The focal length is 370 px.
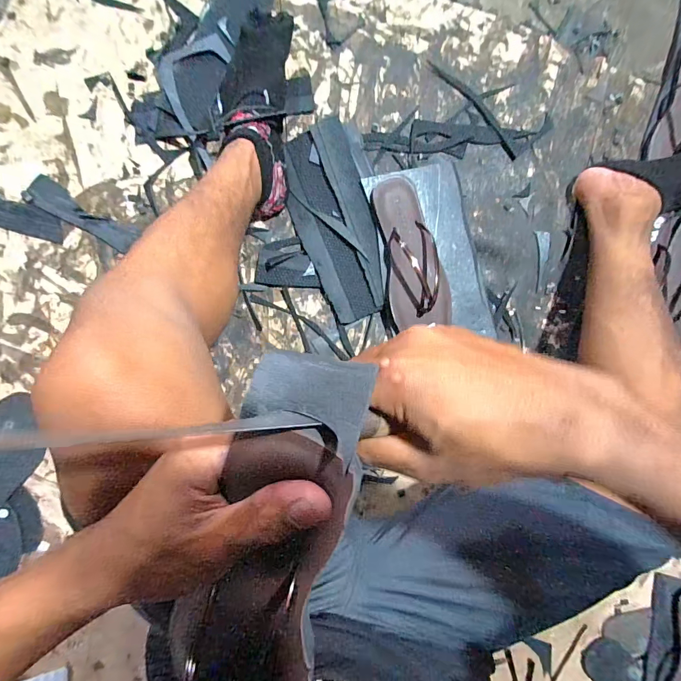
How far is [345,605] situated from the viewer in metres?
0.366

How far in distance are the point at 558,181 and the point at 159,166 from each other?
1.946 feet

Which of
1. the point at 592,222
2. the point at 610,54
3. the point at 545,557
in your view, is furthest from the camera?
the point at 610,54

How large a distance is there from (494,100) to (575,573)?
2.039 feet

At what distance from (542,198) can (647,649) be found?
2.312ft

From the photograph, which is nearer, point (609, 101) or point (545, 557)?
point (545, 557)

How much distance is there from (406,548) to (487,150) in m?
0.558

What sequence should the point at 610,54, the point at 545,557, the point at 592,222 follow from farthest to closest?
the point at 610,54 → the point at 592,222 → the point at 545,557

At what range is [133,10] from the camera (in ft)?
1.734

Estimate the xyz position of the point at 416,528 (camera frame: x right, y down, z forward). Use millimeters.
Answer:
(84, 207, 411)

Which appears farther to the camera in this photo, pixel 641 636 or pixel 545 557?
pixel 641 636

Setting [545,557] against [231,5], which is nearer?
[545,557]

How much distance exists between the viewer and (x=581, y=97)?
559 millimetres

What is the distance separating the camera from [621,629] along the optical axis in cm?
58.3

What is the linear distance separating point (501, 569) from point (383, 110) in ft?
2.017

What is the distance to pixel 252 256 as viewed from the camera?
53.9 cm

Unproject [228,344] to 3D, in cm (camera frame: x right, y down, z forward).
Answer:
(-16.3, 0.5, 54.4)

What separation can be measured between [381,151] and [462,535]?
0.521 metres

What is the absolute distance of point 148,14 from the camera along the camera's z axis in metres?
0.531

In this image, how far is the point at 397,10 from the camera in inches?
21.78

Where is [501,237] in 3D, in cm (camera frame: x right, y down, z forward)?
(24.4, -15.6, 56.4)

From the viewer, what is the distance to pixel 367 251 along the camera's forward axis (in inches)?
21.27

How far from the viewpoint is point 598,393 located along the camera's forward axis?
0.167 meters
